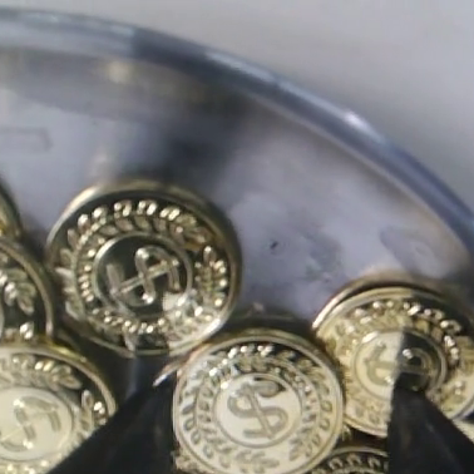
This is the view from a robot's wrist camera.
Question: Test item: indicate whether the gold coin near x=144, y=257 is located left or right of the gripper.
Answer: Left.

